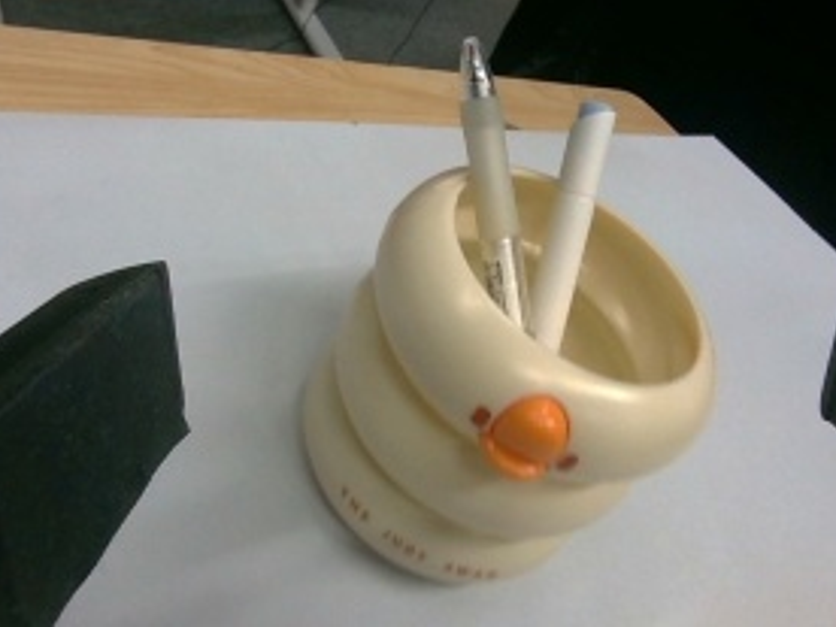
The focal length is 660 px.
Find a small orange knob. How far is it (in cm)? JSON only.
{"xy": [525, 437], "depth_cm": 14.5}
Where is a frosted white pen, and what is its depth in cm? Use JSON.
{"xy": [592, 125], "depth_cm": 18.5}
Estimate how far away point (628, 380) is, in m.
0.212
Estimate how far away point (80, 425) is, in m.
0.068
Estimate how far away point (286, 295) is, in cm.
26.1
